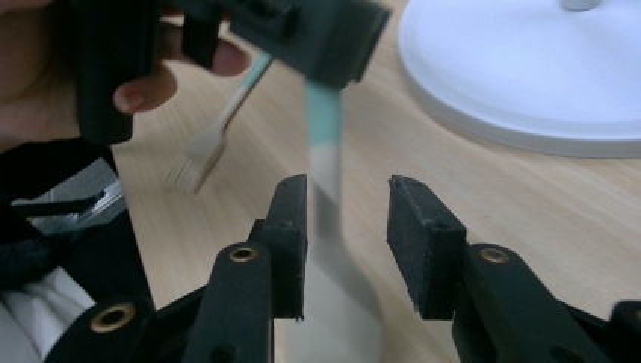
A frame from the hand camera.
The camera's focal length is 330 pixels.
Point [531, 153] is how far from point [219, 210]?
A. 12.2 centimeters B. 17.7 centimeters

B.

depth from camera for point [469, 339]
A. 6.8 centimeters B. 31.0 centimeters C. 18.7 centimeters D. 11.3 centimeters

A.

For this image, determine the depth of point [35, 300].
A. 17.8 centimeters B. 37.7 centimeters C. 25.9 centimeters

C.

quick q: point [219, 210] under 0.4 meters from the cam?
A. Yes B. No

A.

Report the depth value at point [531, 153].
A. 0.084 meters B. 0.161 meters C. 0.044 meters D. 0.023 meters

B.

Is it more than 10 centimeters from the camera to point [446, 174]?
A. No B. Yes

B.

